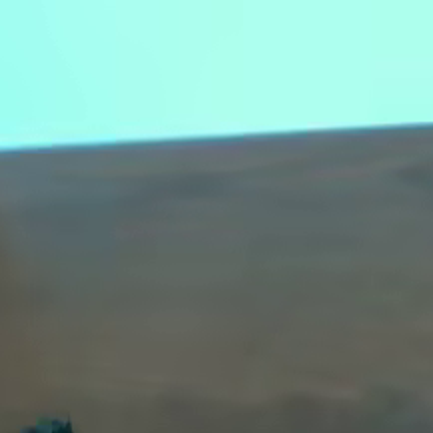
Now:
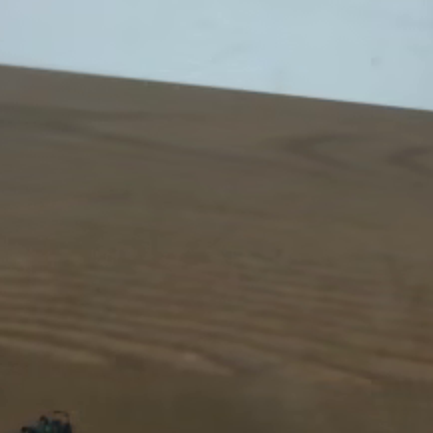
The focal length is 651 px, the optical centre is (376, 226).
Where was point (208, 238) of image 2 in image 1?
[347, 276]
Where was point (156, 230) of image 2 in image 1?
[302, 274]
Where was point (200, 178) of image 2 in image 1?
[332, 220]
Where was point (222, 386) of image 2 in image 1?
[378, 410]
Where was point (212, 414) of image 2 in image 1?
out of view
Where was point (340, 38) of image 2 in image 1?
out of view
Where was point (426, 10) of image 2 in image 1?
out of view
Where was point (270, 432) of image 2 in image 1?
out of view
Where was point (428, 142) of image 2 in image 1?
out of view
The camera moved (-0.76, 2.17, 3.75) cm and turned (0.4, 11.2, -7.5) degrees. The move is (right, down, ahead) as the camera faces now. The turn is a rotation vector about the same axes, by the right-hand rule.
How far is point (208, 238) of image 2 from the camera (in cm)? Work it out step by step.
Match in image 1: (347, 276)
Lens distortion: small
Corrected for the turn = (347, 276) rotated by (-0.4, -11.2, 7.5) degrees = (210, 269)
Disparity in y = 269 − 238 = 31 px
Pixels from centre = 269 − 226 = 43 px
Depth = (focal length × move down − pixels from centre × move ahead) / disparity = (651 × 2.17 − 43 × 3.75) / 31 = (1412.67 − 161.25) / 31 = 1251.42 / 31 = 40.4 cm
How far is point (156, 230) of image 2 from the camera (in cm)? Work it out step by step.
Match in image 1: (302, 274)
Lens distortion: small
Corrected for the turn = (302, 274) rotated by (-0.4, -11.2, 7.5) degrees = (162, 262)
Disparity in y = 262 − 230 = 32 px
Pixels from centre = 262 − 226 = 36 px
Depth = (focal length × move down − pixels from centre × move ahead) / disparity = (651 × 2.17 − 36 × 3.75) / 32 = (1412.67 − 135) / 32 = 1277.67 / 32 = 39.9 cm
